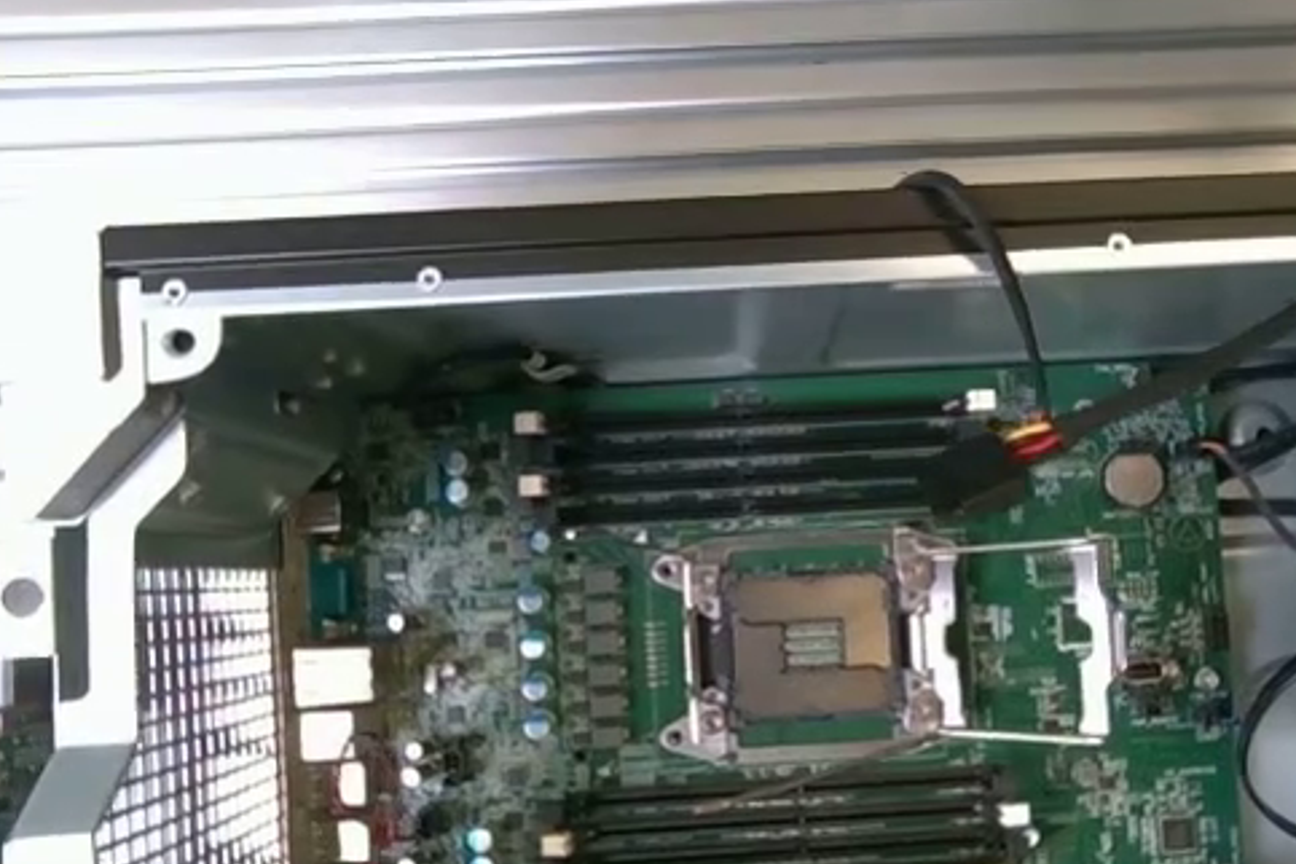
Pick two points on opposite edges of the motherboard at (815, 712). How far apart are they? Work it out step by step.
Actual size ≈ 28.7 cm
Opposite edges: (358, 744), (1228, 684)
Size in the image = √((1228 - 358)² + (744 - 684)²) = 872 px
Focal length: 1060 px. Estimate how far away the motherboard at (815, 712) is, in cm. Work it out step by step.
Depth = focal length · actual size / size in the image = 1060 · 28.7 / 872 = 34.9 cm
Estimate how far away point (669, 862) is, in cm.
34.7
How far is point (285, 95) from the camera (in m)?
0.377
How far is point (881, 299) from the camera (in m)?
0.258
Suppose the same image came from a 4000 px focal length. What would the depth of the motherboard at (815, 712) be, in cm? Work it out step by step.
Depth = focal length · actual size / size in the image = 4000 · 28.7 / 872 = 131.7 cm
